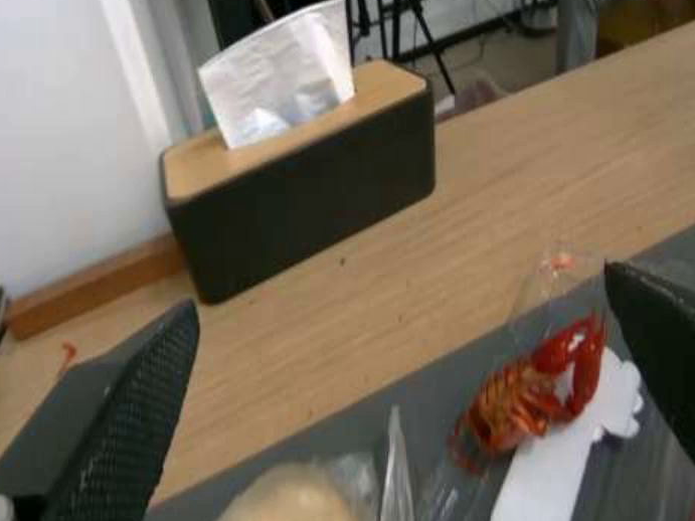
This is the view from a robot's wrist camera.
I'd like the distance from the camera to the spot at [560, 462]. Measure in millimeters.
About 260 millimetres.
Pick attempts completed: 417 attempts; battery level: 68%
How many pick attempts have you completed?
417 attempts
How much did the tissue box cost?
I can't tell what the tissue box cost from this photo.
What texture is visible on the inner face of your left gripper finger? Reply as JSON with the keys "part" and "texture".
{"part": "left gripper finger", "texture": "fine bumpy grid"}
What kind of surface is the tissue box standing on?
A light wood-look tabletop
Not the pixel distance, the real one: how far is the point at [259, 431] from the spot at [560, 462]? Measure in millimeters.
About 185 millimetres.
